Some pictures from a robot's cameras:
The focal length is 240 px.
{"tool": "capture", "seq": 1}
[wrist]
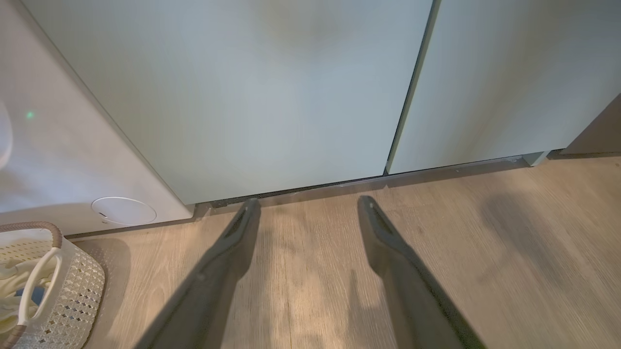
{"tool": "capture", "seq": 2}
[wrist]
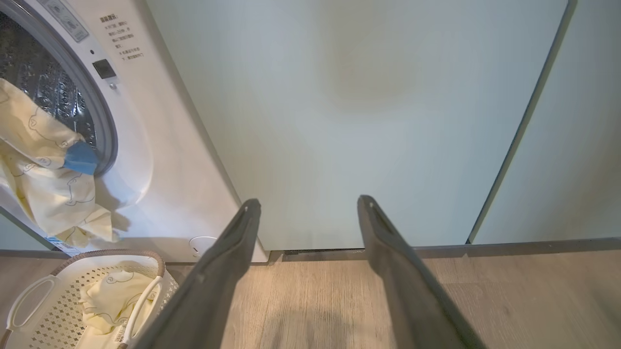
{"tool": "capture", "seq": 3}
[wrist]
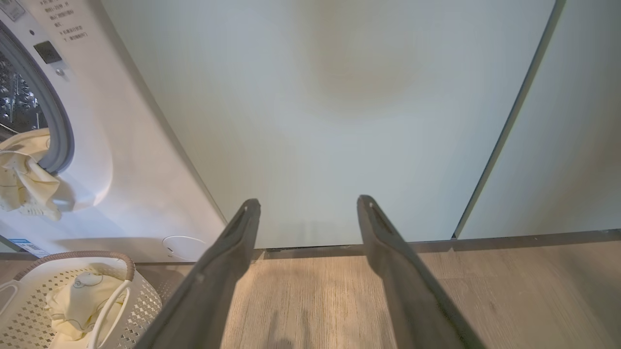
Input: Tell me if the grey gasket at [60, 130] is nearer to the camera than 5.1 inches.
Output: no
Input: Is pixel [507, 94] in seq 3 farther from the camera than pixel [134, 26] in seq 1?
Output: yes
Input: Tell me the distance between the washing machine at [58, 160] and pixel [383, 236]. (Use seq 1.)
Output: 19.1 inches
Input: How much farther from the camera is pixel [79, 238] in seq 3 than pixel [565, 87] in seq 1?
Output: 4.4 inches
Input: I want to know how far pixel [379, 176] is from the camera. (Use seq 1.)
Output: 20.1 inches
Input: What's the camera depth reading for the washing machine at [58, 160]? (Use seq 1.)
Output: 13.4 inches
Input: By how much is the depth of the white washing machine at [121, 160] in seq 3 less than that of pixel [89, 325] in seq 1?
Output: 3.1 inches
